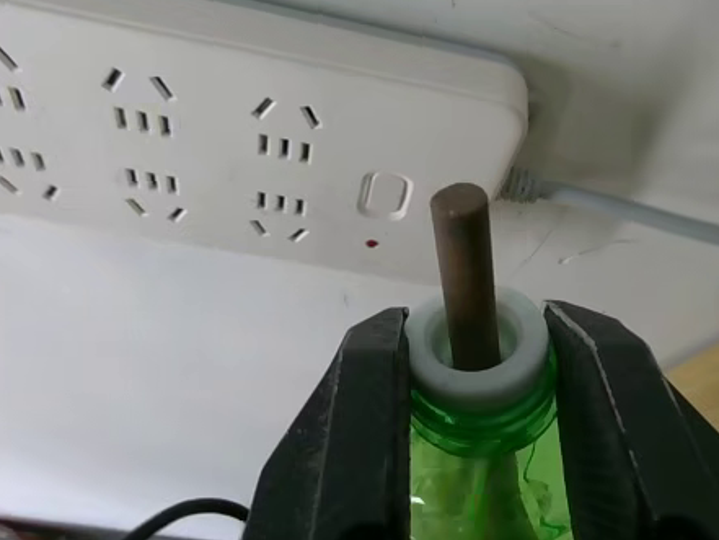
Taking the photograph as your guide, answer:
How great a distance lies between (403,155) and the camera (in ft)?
0.613

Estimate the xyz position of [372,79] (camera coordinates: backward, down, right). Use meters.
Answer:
(-0.166, -0.050, 0.004)

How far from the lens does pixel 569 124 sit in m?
0.213

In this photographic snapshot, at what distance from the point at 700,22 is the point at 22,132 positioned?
0.663ft

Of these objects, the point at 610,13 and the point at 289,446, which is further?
the point at 610,13

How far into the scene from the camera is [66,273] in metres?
0.332

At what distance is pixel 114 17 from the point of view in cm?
16.4

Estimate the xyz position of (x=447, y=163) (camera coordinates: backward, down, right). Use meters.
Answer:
(-0.188, -0.031, 0.026)

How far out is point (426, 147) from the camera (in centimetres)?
18.4

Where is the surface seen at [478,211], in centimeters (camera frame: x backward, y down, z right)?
(-7.6, -0.7, 1.5)

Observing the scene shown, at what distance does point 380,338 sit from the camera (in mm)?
85

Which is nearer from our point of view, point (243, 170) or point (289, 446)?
point (289, 446)

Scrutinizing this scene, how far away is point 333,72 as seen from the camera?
0.544 feet

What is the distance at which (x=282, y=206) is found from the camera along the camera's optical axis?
0.216m

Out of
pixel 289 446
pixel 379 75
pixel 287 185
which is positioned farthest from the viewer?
pixel 287 185

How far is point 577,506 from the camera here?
0.079 m

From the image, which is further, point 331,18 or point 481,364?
point 331,18

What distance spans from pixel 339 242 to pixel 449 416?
0.471 ft

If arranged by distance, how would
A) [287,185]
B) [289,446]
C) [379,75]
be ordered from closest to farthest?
[289,446], [379,75], [287,185]

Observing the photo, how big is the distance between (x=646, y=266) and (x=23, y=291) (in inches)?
12.67

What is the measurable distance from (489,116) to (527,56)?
0.035 m

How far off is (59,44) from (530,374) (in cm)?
15.0

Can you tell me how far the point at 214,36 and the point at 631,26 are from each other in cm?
11.7
